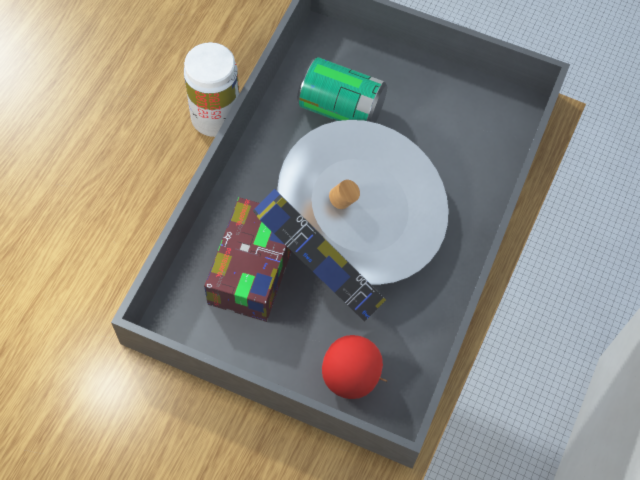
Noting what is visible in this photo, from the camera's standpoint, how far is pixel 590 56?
98.94 inches

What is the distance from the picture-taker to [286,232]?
3.910 ft

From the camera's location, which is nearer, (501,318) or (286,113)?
(286,113)

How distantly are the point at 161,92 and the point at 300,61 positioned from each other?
0.209 metres

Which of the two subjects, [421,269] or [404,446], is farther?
[421,269]

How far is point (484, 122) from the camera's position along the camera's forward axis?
4.761 ft

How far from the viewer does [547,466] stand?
205.1 centimetres

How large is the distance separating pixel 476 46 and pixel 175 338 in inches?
23.43

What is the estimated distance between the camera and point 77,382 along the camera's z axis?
126.5 cm

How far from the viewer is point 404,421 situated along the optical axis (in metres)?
1.252

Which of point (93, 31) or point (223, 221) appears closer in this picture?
point (223, 221)

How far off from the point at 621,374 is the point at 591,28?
1099 millimetres

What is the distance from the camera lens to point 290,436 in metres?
1.242

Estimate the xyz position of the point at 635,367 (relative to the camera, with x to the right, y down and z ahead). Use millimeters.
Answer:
(525, 212, 1679)

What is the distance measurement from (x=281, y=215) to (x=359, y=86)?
287 mm

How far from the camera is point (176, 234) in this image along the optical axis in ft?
4.295

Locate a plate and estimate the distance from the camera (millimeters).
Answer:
[386, 203], 1356 millimeters

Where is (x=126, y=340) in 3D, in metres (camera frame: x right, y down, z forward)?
(-0.242, 0.126, 1.263)

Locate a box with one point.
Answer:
(247, 265)
